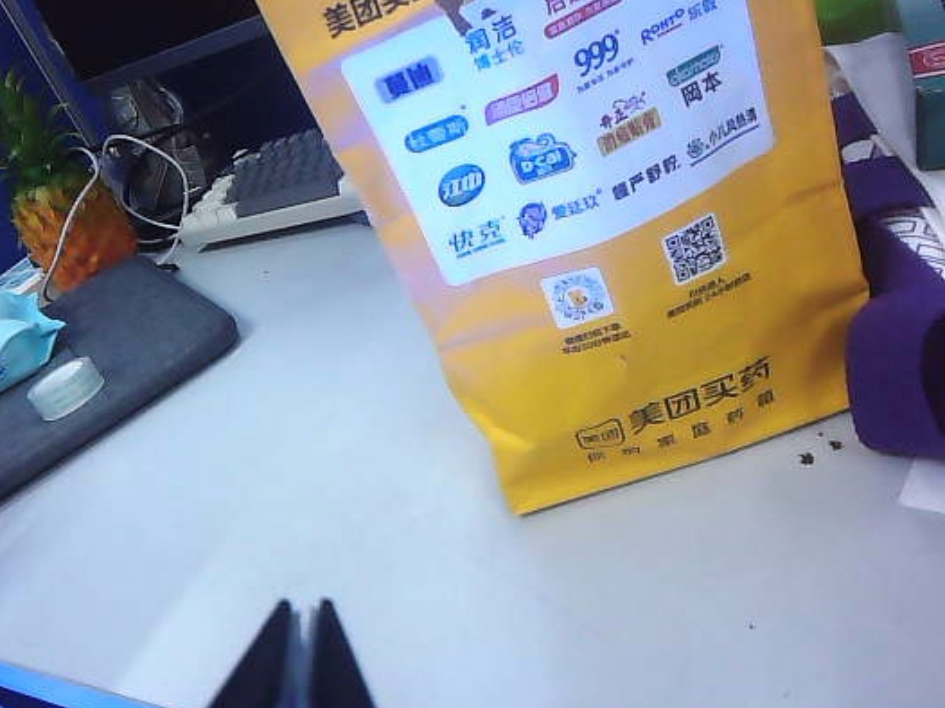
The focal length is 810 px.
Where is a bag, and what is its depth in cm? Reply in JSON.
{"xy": [572, 108], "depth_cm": 24.3}
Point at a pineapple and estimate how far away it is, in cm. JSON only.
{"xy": [29, 144], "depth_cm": 76.7}
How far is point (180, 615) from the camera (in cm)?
36.7
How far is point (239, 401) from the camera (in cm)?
51.5
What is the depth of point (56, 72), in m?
0.982
